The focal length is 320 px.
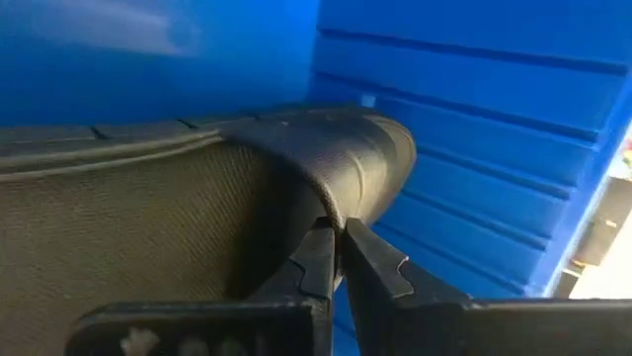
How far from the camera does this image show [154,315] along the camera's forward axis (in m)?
0.04

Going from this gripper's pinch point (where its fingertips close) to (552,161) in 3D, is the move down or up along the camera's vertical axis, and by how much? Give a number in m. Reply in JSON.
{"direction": "up", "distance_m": 0.026}

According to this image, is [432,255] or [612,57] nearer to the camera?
[612,57]

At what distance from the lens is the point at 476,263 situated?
0.18 m

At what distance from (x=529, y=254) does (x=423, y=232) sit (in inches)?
2.18

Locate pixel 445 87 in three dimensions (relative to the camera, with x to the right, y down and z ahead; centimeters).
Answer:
(7.2, -4.9, 17.6)

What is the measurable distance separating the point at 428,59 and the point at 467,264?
0.12 metres

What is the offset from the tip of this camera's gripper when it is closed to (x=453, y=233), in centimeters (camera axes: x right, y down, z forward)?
(7.1, 1.5, 7.8)

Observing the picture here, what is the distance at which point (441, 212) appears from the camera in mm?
189

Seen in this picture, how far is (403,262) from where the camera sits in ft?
0.24

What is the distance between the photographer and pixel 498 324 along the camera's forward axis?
3.6 centimetres

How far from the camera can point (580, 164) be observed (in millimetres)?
151

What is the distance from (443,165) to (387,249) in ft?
0.39

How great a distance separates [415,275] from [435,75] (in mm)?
142

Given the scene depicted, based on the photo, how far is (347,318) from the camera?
201 millimetres

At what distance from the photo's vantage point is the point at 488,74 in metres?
0.16

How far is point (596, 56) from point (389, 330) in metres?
0.16

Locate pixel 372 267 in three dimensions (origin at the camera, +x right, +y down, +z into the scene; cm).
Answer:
(1.3, 2.0, 7.2)

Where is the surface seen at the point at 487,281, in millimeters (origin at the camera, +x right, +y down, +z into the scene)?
(99, 59, 182)

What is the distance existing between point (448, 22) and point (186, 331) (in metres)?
0.18

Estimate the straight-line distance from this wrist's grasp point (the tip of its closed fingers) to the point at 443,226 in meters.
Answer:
0.10

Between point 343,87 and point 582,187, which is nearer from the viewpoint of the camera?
point 582,187

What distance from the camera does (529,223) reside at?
0.545 ft

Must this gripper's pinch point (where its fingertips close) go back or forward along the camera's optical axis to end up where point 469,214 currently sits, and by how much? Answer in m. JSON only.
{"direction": "forward", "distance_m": 0.072}

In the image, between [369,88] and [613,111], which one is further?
[369,88]
